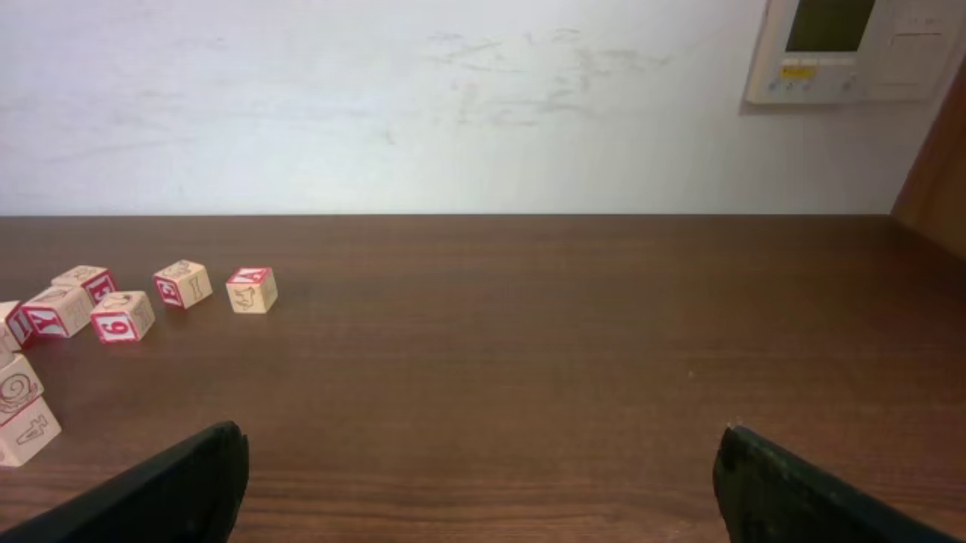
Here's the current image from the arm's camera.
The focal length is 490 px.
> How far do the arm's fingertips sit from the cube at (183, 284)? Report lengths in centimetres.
~42.4 cm
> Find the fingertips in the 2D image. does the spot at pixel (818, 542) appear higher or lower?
lower
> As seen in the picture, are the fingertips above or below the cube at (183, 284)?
below
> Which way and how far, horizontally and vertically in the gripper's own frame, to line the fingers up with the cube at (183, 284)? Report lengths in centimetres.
left 26.3 cm, then down 11.9 cm
